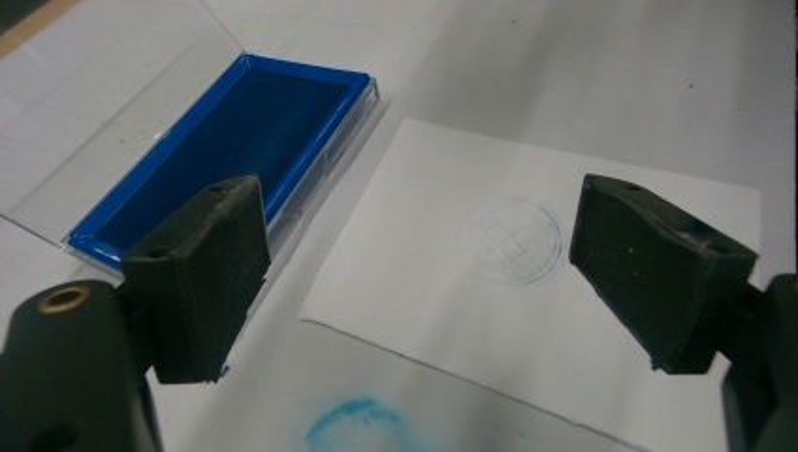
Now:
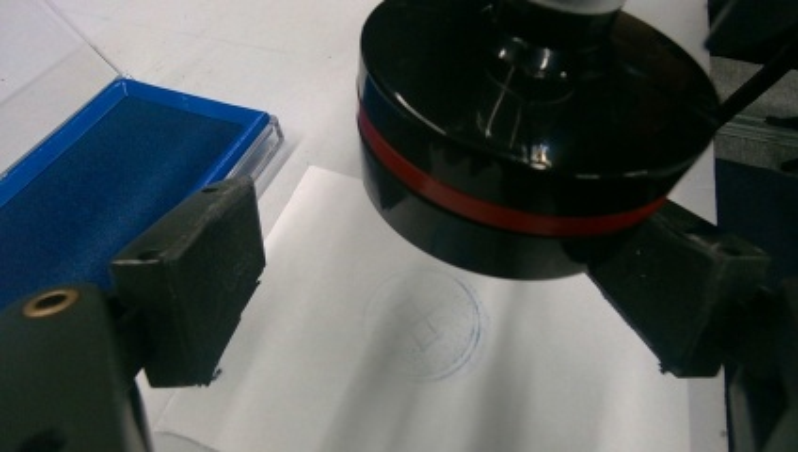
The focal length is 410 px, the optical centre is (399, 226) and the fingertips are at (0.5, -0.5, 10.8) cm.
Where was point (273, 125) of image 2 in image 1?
[372, 85]
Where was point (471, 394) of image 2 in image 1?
[555, 295]
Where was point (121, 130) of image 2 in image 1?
[248, 96]
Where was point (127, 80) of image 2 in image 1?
[249, 55]
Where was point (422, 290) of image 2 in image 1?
[509, 216]
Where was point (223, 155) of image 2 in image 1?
[332, 112]
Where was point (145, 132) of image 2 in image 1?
[269, 95]
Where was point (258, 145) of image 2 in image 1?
[360, 103]
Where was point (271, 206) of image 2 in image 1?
[373, 153]
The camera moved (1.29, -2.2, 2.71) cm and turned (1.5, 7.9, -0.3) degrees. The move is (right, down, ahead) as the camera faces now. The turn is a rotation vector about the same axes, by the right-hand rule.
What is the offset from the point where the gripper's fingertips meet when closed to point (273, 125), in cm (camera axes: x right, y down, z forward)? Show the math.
Same point in image 1: (372, 85)
Lens distortion: small
Corrected for the turn = (372, 85) rotated by (-1.5, -7.9, 0.3) degrees = (316, 94)
Shift in x = 316 - 273 = 43 px
Pixels from centre = 316 - 399 = -83 px
Depth = (focal length * move right - pixels from centre * move ahead) / shift = (410 * 1.29 - (-83) * 2.71) / 43 = (528.9 - (-224.93)) / 43 = 753.83 / 43 = 17.5 cm
Right of the camera = (x - centre x) * depth / focal length = (273 - 399) * 17.5 / 410 = -5.4 cm
Down from the camera = (y - centre y) * depth / focal length = (125 - 226) * 17.5 / 410 = -4.3 cm
From the fingertips = (right, down, depth) - fingertips = (-5.4, -4.3, 17.5) - (0.5, -0.5, 10.8) = (-5.9, -3.8, 6.7) cm
Is that point where the fingertips would close? no
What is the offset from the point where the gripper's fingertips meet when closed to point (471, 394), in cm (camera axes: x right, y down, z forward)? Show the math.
Same point in image 1: (555, 295)
Lens distortion: small
Corrected for the turn = (555, 295) rotated by (-1.5, -7.9, 0.3) degrees = (493, 304)
Shift in y = 304 - 394 = -90 px
Pixels from centre = 304 - 226 = 78 px
Depth = (focal length * move down - pixels from centre * move ahead) / shift = (410 * (-2.2) - 78 * 2.71) / (-90) = (-902 - 211.38) / (-90) = -1113.38 / (-90) = 12.4 cm
Right of the camera = (x - centre x) * depth / focal length = (471 - 399) * 12.4 / 410 = 2.2 cm
Down from the camera = (y - centre y) * depth / focal length = (394 - 226) * 12.4 / 410 = 5.1 cm
From the fingertips = (right, down, depth) - fingertips = (2.2, 5.1, 12.4) - (0.5, -0.5, 10.8) = (1.7, 5.6, 1.6) cm
Is that point where the fingertips would close? no
